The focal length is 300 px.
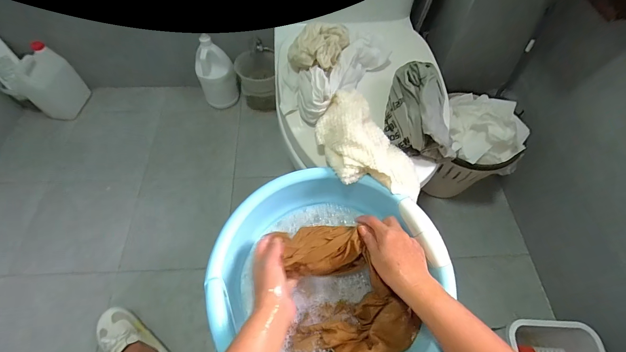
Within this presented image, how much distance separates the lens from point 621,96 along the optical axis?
2.157 feet

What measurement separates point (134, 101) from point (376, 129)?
1.06m

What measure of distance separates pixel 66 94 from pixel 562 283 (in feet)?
5.52

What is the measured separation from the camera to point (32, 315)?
79.2 centimetres

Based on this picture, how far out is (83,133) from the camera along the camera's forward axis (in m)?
1.11

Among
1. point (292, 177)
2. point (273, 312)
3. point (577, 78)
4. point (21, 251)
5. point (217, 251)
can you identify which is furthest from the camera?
point (21, 251)

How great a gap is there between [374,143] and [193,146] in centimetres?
78.4

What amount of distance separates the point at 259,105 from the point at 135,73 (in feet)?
1.66

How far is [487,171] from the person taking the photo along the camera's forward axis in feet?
2.57

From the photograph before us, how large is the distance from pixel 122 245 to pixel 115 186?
21.6cm

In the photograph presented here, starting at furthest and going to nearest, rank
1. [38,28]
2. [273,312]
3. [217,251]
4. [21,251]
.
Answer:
[38,28] > [21,251] > [217,251] > [273,312]

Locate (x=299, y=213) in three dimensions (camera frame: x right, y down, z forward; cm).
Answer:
(-2.4, 7.0, 56.0)

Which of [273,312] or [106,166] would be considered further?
[106,166]

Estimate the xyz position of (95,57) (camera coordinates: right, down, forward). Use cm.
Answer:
(-82.0, -44.6, 113.4)

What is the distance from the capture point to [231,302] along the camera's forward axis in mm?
430

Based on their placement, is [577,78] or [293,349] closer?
[293,349]

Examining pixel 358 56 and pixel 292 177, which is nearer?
pixel 292 177

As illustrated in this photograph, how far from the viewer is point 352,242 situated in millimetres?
461

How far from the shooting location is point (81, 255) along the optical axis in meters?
0.87

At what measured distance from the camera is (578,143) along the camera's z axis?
0.77m

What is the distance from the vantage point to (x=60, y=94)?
1.06m

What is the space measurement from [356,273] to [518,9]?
728 mm

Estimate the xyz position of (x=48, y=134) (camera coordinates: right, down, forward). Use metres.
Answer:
(-0.977, -0.155, 1.111)
